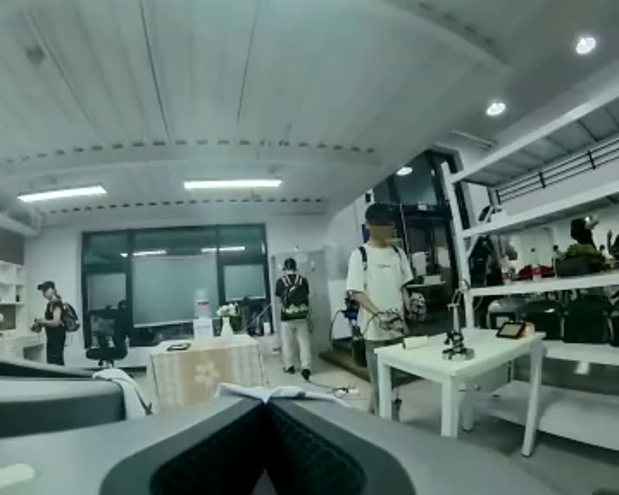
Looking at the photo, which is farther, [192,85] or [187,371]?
[192,85]

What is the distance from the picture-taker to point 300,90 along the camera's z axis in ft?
6.961

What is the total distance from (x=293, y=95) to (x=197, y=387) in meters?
2.494

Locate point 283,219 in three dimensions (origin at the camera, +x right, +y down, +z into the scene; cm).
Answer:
(-48.4, -53.0, 493.5)

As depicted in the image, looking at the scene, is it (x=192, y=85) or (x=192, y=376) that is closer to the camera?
(x=192, y=376)

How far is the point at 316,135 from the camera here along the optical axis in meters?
2.869

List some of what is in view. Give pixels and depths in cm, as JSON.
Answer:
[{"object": "small table", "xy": [204, 369], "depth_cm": 157.2}]

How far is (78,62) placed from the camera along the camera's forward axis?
4.011 ft

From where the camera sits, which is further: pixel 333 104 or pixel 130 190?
pixel 130 190

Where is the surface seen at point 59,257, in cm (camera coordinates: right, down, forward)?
(-443.4, 12.5, 339.7)

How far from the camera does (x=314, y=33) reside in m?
1.554

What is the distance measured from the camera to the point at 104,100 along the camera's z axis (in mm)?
1664

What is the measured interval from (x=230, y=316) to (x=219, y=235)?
2.963 m

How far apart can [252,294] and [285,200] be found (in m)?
1.845

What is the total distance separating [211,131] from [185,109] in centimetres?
42.0

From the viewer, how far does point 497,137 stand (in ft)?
20.792

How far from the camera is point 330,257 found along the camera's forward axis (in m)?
4.784

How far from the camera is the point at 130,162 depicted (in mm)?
2377
